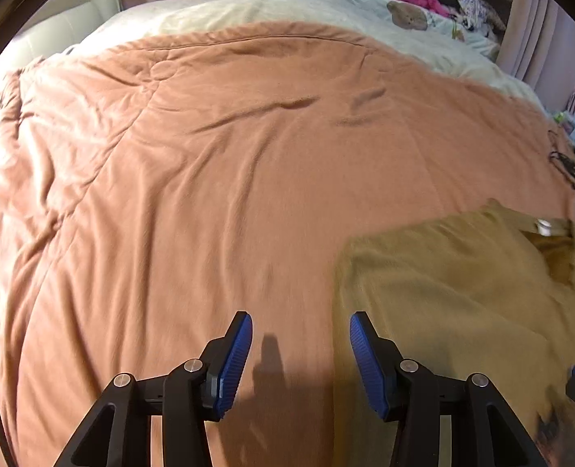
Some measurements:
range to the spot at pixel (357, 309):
0.141 meters
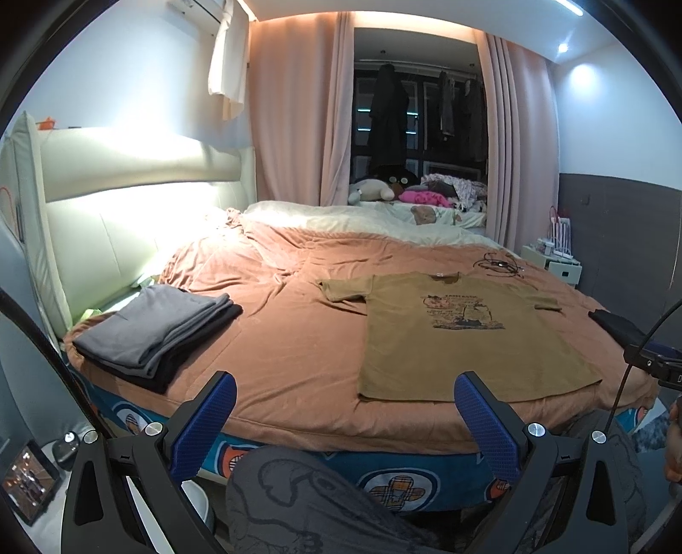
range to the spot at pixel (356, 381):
0.402 meters
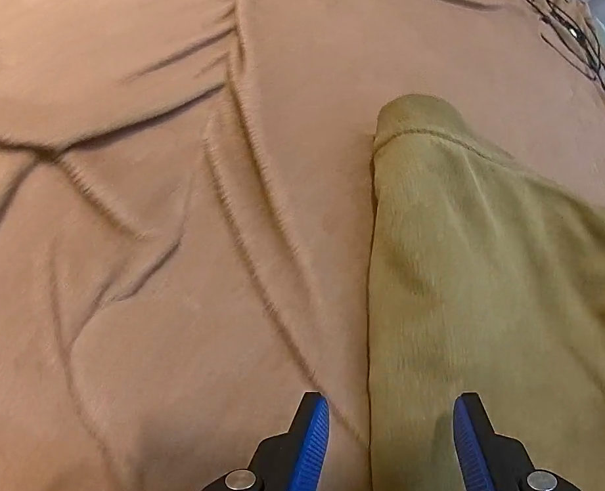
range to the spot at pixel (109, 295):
0.130 meters
